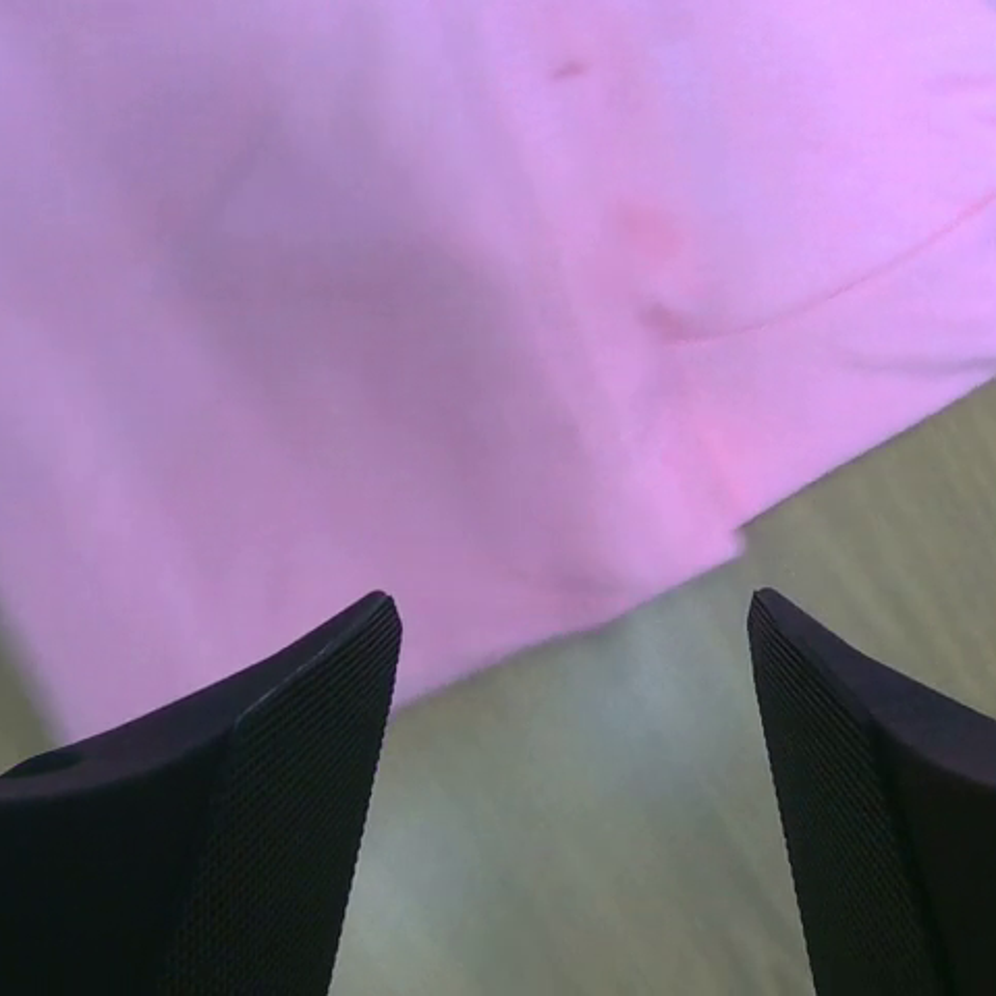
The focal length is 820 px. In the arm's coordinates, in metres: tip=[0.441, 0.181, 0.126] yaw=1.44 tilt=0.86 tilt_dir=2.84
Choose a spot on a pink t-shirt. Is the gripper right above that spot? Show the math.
Pink t-shirt: pixel (459, 306)
Going straight down, the gripper lands at: (518, 558)
Offset right in the image: about -0.017 m
Offset up in the image: about 0.076 m
Image right, in the arm's axes = (cos(yaw), sin(yaw)) = (cos(1.44), sin(1.44)) = (0.130, 0.991)
Image up, in the arm's axes = (-sin(yaw), cos(yaw)) = (-0.991, 0.130)
Move = offset right * image right + offset up * image up = -0.017 * (0.130, 0.991) + 0.076 * (-0.991, 0.130) = (-0.078, -0.007) m
New position = tip + move = (0.441, 0.181) + (-0.078, -0.007) = (0.363, 0.174) m
Length of the move = sqrt((-0.078)^2 + (-0.007)^2) = 0.078 m
Lined up (within 0.02 m)? 0.078 >= 0.02, so no
